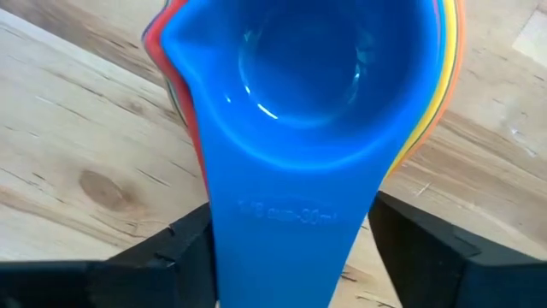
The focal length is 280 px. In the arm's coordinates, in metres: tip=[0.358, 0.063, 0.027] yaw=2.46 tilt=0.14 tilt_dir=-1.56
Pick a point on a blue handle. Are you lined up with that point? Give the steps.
Blue handle: pixel (291, 213)
Where the gripper would land: (305, 202)
Error right in the picture ≈ -0.004 m
Error up in the picture ≈ 0.012 m, after correcting for the viewing angle (in raw pixels, the point is below the landing spot)
Picture right, in the arm's axes = (cos(yaw), sin(yaw)) = (cos(2.46), sin(2.46)) = (-0.777, 0.630)
Picture up, in the arm's axes = (-sin(yaw), cos(yaw)) = (-0.630, -0.777)
Move = error right × picture right + error up × picture up = -0.004 × (-0.777, 0.630) + 0.012 × (-0.630, -0.777) = (-0.004, -0.012) m
Target = tip + move = (0.358, 0.063) + (-0.004, -0.012) = (0.354, 0.051) m
Distance to move = √((-0.004)² + (-0.012)²) = 0.013 m
Lined up (within 0.02 m)? 0.013 < 0.02, so yes
